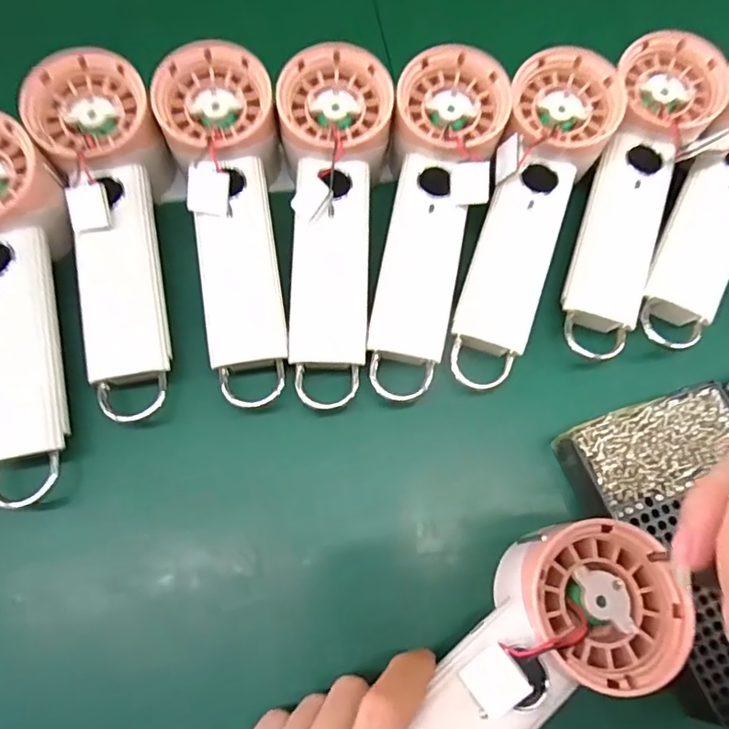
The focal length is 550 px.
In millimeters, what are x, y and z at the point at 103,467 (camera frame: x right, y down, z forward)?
(-134, 53, 282)

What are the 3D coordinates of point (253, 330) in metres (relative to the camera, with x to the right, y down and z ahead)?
(-0.058, -0.018, 0.290)

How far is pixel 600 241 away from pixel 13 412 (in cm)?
32.1

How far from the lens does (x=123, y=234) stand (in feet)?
0.944

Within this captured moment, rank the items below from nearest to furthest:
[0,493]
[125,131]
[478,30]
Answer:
[0,493], [125,131], [478,30]

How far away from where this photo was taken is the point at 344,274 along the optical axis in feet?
0.987

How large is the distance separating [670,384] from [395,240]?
0.171m

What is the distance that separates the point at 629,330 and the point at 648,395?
38 millimetres

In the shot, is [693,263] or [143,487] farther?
[693,263]

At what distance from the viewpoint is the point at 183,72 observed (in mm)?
302

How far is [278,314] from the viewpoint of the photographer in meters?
0.293

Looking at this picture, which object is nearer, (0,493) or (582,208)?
(0,493)

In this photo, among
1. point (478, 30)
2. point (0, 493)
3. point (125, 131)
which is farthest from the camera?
point (478, 30)

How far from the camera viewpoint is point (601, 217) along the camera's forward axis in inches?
12.40

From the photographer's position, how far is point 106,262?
0.284 meters

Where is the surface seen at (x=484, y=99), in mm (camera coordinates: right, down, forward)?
(68, -151, 313)

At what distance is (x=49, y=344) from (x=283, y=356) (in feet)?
0.392

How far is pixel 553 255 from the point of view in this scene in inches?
12.12

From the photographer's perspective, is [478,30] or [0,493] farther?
[478,30]

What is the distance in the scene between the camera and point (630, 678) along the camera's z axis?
8.17 inches

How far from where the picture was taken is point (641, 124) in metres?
0.311

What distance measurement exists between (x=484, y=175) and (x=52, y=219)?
0.235 metres

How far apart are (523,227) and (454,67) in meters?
0.099
